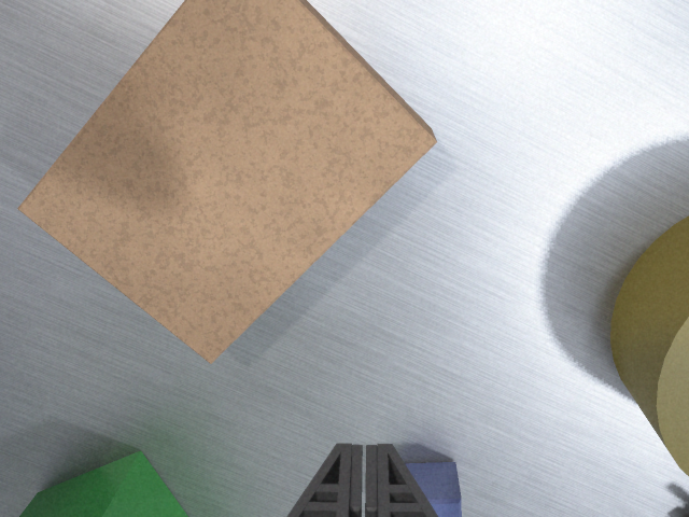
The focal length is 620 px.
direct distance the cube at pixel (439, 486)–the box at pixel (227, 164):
6.4 in.
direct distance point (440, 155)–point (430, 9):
2.0 in.
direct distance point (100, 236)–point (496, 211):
5.8 in.
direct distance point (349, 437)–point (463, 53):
6.8 in.
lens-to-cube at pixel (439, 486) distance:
10.5 in.
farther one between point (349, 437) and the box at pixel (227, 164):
Point (349, 437).
